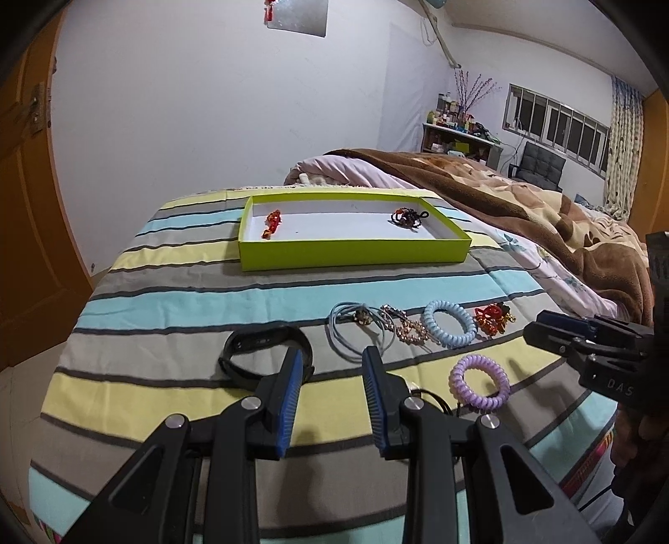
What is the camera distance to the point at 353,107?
1.412 meters

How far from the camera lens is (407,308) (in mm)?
231

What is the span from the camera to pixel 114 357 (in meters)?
0.153

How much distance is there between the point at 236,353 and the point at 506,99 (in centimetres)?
292.3

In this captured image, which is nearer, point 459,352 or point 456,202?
point 459,352

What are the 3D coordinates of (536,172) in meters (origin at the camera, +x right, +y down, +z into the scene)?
(1.856, -1.039, 1.589)

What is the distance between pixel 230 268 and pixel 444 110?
9.083 ft

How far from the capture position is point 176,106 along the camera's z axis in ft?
2.547

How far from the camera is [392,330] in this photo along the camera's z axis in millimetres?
209

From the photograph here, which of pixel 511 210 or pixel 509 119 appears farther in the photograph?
pixel 509 119

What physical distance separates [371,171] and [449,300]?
525 mm

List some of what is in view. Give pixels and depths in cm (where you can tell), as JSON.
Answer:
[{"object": "dark beaded bracelet", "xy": [406, 218]}, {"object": "brown blanket", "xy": [523, 196], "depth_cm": 71.5}, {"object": "red bracelet", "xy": [271, 224]}, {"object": "lime-green tray", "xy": [355, 252], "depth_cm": 26.3}, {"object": "purple coil tie", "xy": [481, 386]}]

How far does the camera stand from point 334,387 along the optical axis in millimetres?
165

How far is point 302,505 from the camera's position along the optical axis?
0.329 ft

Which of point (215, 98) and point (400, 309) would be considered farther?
point (215, 98)

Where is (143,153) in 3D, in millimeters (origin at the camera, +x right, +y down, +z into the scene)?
(-832, -593, 801)

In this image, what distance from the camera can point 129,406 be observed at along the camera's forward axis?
12.6cm

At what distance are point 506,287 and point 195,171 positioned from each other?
1.296m
